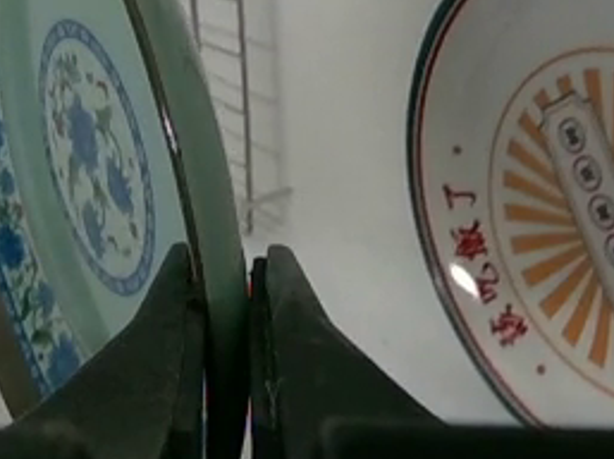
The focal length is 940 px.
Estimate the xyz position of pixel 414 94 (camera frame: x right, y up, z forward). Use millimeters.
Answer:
(38, 49, 339)

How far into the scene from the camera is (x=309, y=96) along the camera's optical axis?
459 millimetres

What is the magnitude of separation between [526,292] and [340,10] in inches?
6.18

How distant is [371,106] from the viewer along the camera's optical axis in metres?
0.416

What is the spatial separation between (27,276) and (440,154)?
0.531 feet

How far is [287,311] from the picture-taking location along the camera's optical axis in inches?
4.42

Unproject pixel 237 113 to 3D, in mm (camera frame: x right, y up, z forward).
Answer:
(-40, 66, 529)

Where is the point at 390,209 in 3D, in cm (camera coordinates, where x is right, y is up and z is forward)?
(3.6, 1.0, 42.3)

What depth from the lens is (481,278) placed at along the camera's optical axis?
13.68 inches

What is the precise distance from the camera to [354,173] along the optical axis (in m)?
0.442

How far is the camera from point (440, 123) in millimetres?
338

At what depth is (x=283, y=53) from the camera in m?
0.473

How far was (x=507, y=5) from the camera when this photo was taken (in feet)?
0.966

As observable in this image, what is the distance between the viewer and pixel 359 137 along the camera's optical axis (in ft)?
1.417

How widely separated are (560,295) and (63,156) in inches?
7.06
